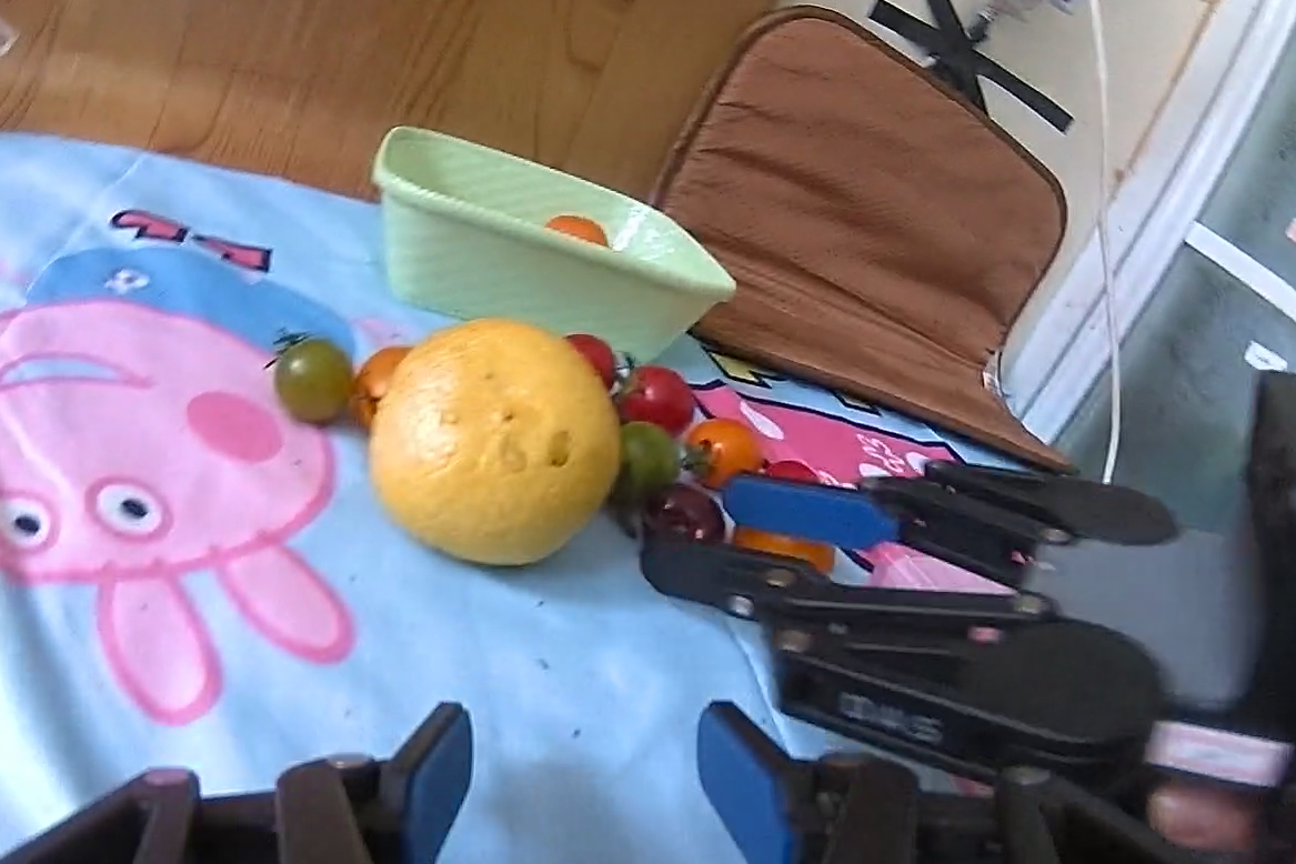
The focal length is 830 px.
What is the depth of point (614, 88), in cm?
50.4
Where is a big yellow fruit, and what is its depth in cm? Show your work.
Position in the image: (494, 441)
Edges: (381, 398), (612, 488)
Size in pixels = √((612 - 381)² + (488 - 398)²) = 248 px
Actual size ≈ 6.5 cm
Depth = focal length · actual size / size in pixels = 830 · 6.5 / 248 = 21.8 cm
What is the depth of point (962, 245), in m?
0.629
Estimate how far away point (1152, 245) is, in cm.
61.8
